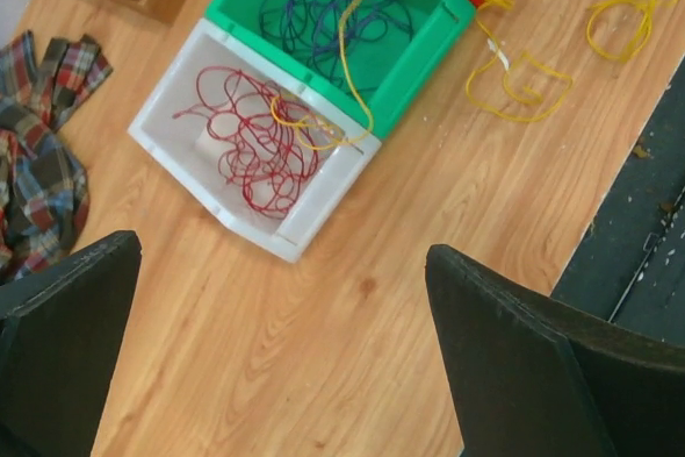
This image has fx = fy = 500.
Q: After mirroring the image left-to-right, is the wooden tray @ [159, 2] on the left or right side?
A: right
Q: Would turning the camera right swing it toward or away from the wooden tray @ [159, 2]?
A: away from
